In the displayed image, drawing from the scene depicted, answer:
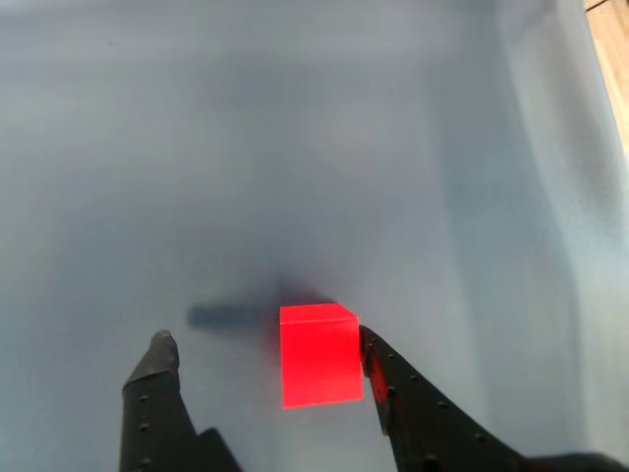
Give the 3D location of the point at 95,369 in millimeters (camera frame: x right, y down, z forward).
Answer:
(-120, 75, 136)

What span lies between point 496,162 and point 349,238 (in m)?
0.107

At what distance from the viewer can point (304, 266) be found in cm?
14.4

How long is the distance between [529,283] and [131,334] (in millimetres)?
246

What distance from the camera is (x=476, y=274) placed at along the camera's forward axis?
0.153 m

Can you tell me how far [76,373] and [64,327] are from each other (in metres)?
0.027

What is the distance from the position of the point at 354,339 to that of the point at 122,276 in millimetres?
130

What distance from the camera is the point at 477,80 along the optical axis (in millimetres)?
151

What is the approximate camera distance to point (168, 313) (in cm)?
13.8

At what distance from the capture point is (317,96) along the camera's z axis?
0.143m

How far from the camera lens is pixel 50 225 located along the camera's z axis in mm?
132

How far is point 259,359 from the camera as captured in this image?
0.143 m

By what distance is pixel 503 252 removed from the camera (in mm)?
155

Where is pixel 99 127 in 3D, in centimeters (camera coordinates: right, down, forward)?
(-11.6, -6.1, 13.4)
